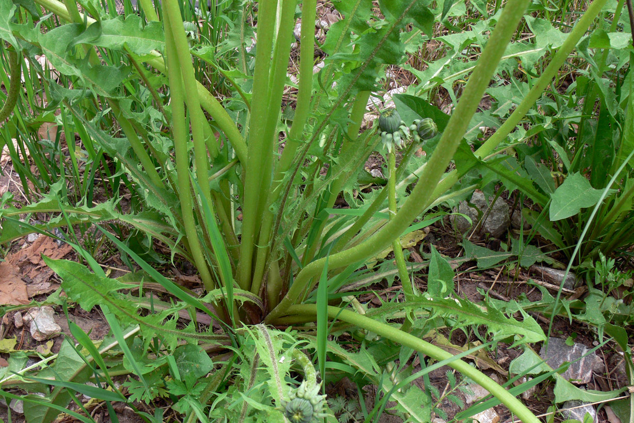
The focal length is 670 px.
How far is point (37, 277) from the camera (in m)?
0.43
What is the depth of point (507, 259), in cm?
44.7
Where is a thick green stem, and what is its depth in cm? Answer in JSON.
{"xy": [183, 160], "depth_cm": 33.3}
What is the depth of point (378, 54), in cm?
31.9
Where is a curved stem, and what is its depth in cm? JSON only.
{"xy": [6, 104], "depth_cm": 35.1}
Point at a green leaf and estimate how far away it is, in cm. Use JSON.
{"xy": [56, 397], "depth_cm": 35.0}
